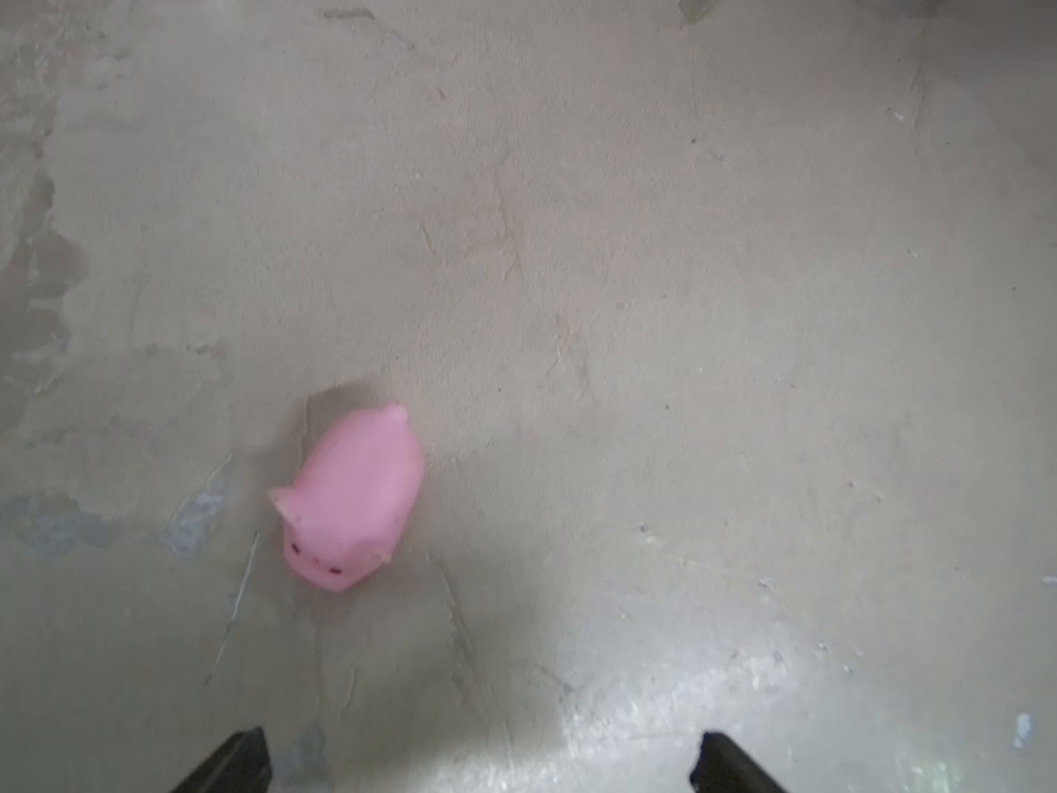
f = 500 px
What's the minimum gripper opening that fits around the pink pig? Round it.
The width across the pink pig works out to 3 cm.

